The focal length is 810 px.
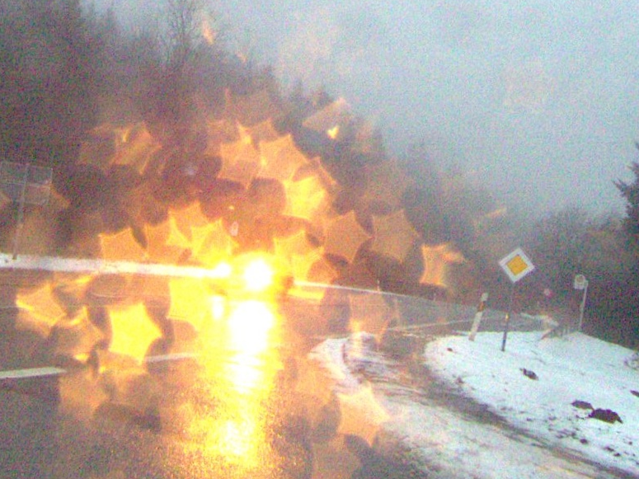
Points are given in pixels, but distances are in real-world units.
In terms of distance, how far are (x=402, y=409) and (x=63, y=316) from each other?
22.4ft

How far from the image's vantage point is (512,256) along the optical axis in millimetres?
18468

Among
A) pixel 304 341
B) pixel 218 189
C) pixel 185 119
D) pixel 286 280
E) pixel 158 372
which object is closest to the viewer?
pixel 158 372

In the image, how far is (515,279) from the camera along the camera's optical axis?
60.5 ft

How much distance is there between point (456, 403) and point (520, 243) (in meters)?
9.25

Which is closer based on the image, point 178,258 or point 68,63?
point 68,63

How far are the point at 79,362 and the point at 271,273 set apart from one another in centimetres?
1748

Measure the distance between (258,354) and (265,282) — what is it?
1409 cm

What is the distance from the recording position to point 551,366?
57.9 ft

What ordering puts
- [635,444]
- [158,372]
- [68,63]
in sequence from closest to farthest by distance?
1. [635,444]
2. [158,372]
3. [68,63]

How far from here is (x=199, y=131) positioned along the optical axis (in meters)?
53.6

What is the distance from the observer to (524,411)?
9.66m

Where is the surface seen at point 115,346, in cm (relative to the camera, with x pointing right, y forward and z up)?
(-270, 1051, -137)

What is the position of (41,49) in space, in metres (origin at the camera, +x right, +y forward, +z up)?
(-12.58, 35.67, 8.30)

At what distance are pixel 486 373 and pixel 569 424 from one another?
165 inches

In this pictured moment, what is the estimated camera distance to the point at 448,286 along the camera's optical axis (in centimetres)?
1850

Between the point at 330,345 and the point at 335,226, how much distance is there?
57.9m

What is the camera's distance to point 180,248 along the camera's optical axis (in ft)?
181

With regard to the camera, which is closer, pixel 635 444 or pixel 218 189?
pixel 635 444

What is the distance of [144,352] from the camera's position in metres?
10.5

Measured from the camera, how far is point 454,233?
18.9 m

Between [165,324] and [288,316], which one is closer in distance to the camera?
[165,324]

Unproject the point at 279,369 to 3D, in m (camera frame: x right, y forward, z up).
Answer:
(-0.56, 10.91, -1.68)
